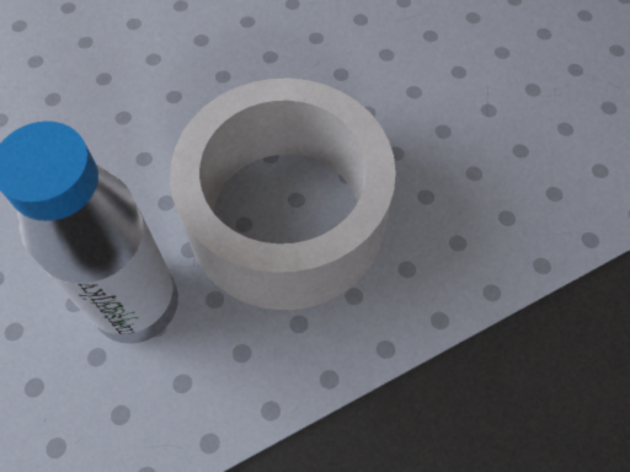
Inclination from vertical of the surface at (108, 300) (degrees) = 0
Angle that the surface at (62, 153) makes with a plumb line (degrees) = 90
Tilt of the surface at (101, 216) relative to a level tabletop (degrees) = 72
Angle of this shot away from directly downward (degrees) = 26
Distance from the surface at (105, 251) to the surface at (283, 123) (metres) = 0.13
